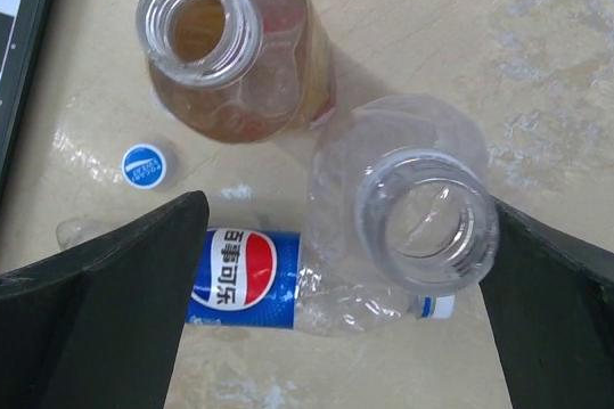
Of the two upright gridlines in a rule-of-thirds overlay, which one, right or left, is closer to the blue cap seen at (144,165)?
left
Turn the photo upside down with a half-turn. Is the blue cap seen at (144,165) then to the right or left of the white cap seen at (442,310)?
right
